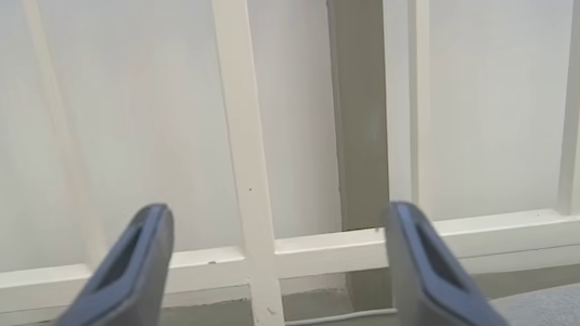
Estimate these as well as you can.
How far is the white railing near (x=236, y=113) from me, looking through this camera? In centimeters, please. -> 58.5
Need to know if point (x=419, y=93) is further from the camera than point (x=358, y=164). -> No
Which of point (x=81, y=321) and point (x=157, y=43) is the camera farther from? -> point (x=157, y=43)
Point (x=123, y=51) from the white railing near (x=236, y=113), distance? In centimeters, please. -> 29.3
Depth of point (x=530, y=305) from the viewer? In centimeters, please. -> 36.8
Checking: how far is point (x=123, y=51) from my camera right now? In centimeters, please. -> 78.0
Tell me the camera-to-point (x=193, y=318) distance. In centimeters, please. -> 84.5
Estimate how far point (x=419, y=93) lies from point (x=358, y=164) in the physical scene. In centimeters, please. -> 23.5
